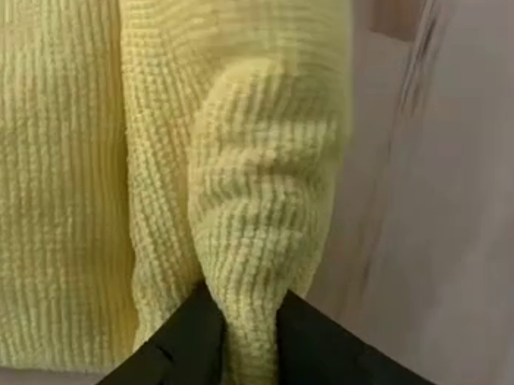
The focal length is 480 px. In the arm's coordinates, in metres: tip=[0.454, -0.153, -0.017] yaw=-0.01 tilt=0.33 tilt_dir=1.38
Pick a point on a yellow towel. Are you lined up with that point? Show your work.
Yellow towel: pixel (96, 96)
Where the gripper would land: (250, 306)
Gap right in the picture ≈ -0.033 m
Gap up in the picture ≈ 0.046 m
Picture right, in the arm's axes = (cos(yaw), sin(yaw)) = (cos(-0.01), sin(-0.01)) = (1.000, -0.010)
Picture up, in the arm's axes = (-sin(yaw), cos(yaw)) = (0.010, 1.000)
Move = gap right × picture right + gap up × picture up = -0.033 × (1.000, -0.010) + 0.046 × (0.010, 1.000) = (-0.033, 0.046) m
New position = tip + move = (0.454, -0.153) + (-0.033, 0.046) = (0.421, -0.107) m
Length of the move = √((-0.033)² + 0.046²) = 0.057 m
Lined up (within 0.02 m)? 0.057 ≥ 0.02, so no
